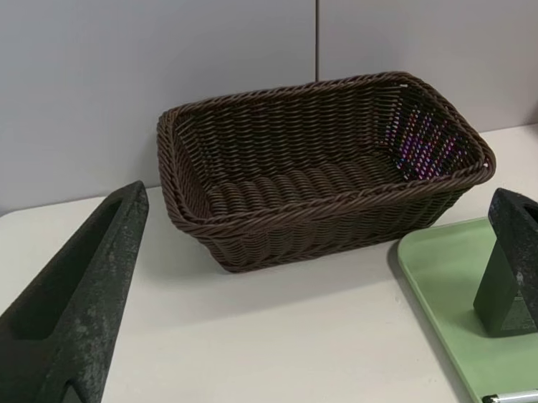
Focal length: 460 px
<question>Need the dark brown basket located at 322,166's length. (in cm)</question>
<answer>about 29.4 centimetres</answer>
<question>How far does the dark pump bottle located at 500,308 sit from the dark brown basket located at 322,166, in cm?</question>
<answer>about 27.0 centimetres</answer>
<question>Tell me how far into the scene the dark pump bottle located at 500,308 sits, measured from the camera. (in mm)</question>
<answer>about 361 millimetres</answer>
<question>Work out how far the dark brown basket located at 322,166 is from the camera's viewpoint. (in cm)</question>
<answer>about 56.2 centimetres</answer>
